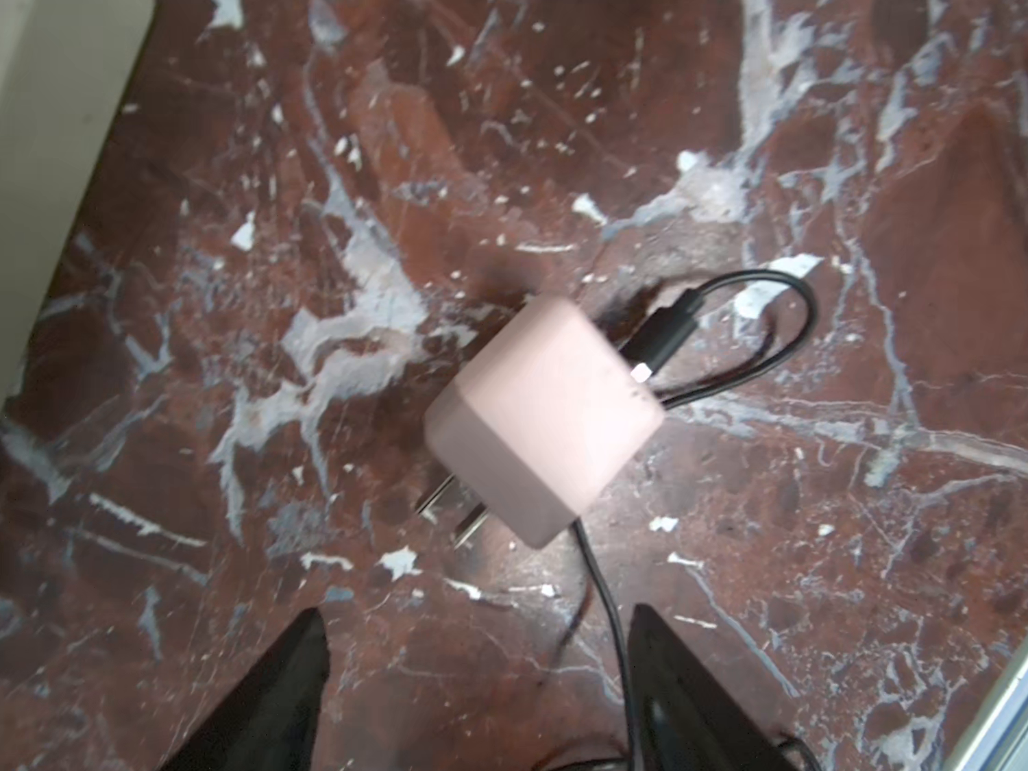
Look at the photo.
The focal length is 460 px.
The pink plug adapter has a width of 4 centimetres.
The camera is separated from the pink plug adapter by 11 centimetres.
